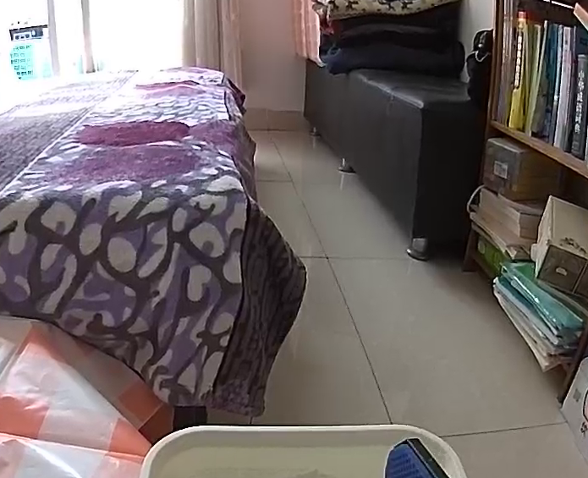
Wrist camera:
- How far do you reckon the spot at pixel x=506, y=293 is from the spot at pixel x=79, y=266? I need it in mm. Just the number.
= 752
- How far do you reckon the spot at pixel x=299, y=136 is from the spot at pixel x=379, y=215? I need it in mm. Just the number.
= 1001
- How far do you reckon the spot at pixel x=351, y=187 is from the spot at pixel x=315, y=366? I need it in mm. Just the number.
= 1000
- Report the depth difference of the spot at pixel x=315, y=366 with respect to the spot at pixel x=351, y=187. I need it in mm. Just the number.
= -909
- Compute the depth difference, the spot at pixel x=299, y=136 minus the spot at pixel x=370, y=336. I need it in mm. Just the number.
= 1475
